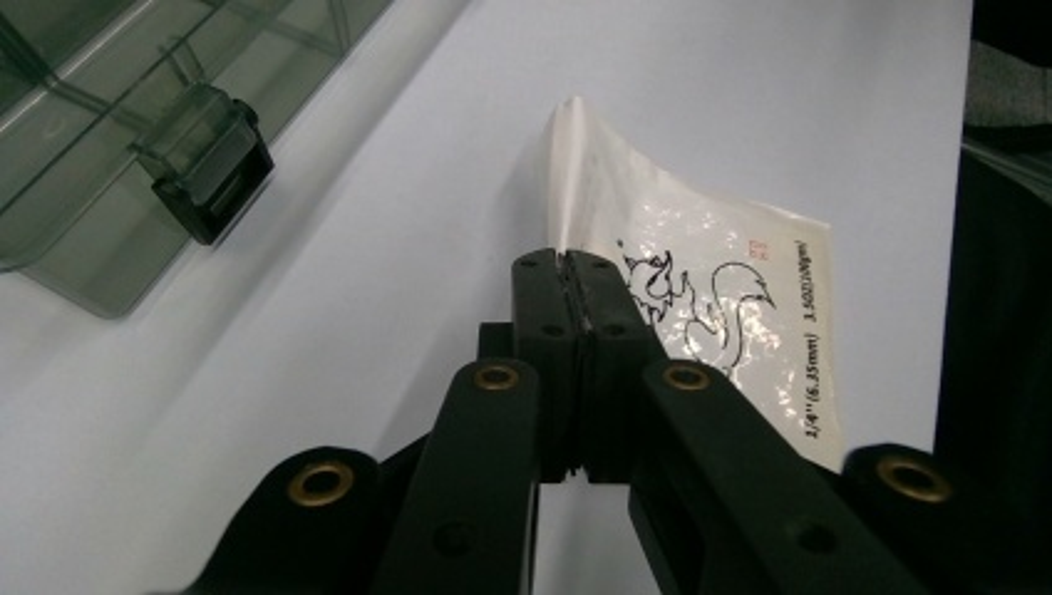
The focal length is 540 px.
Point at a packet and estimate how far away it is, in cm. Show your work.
Location: (720, 259)
Endpoints: (549, 140), (830, 352)
Span in the image = √((830 − 549)² + (352 − 140)²) = 352 px
Physical span ≈ 8.8 cm
Distance = focal length × physical span ÷ span in the image = 540 × 8.8 ÷ 352 = 13.5 cm
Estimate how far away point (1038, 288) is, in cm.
23.7
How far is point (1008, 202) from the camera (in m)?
0.267
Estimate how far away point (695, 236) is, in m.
0.137
